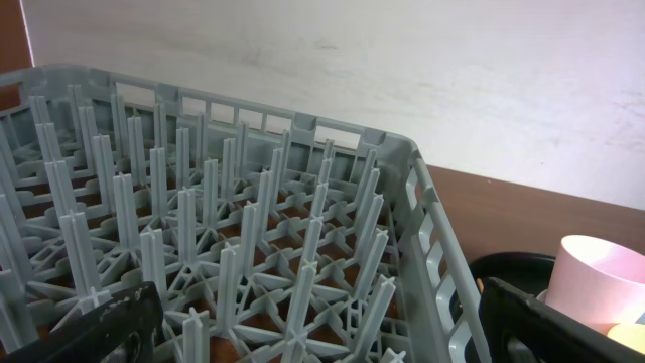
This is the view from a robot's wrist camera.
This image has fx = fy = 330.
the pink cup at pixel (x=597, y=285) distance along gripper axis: 14.5 centimetres
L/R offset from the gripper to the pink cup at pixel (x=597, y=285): right by 24.1 centimetres
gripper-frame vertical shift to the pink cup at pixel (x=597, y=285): down by 13.4 centimetres
